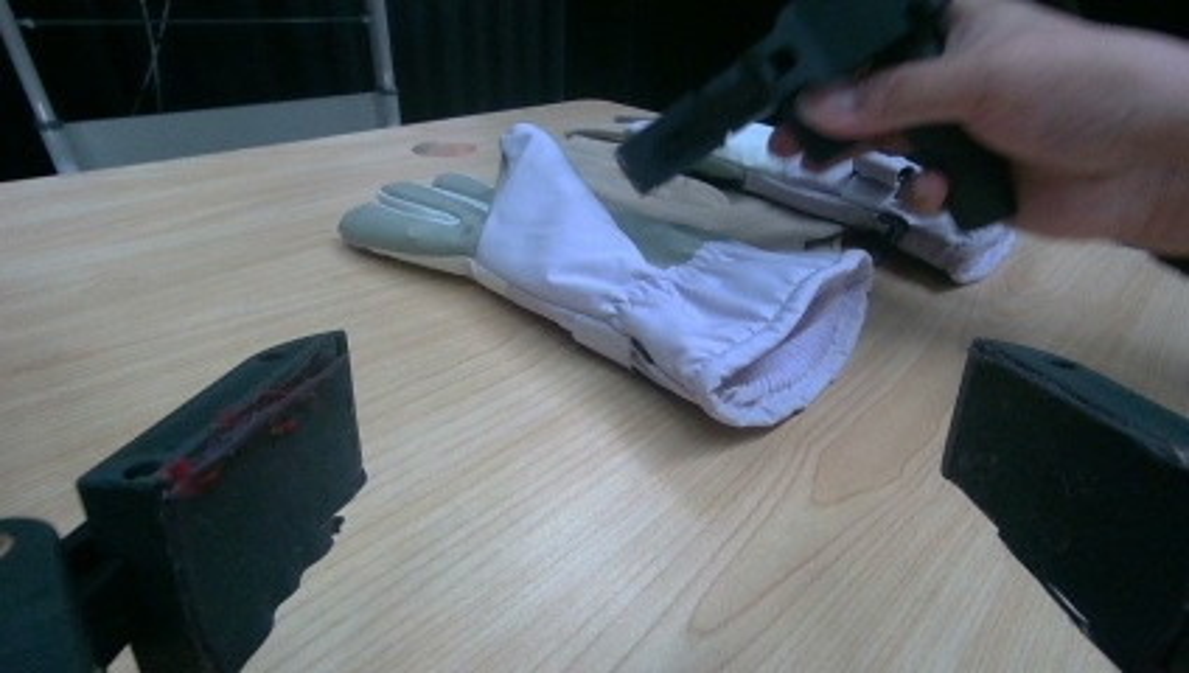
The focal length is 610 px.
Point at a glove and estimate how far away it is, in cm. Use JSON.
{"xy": [724, 315], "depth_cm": 21.2}
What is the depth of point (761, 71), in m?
0.209
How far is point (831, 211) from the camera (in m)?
0.342
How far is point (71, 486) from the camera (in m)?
0.169
